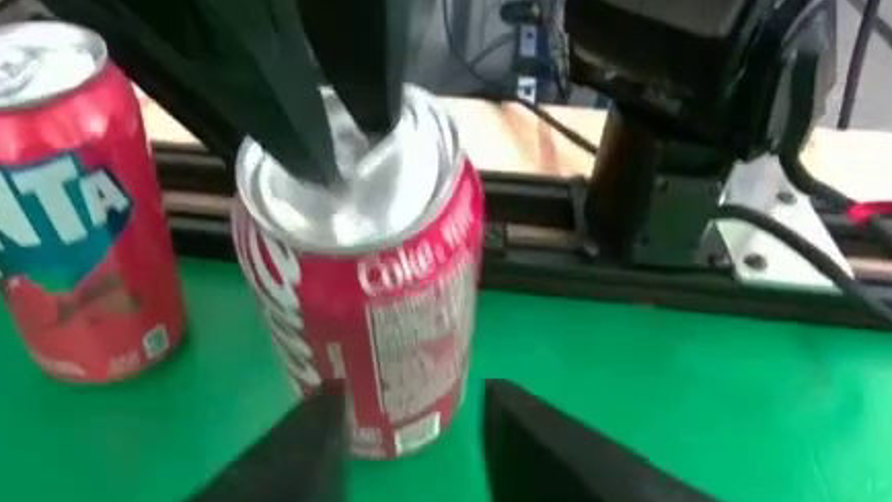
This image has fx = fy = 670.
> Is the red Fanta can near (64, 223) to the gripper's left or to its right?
Confirmed: left.
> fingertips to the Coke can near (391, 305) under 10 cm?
Yes
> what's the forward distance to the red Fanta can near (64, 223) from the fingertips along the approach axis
10.6 cm along the approach axis.
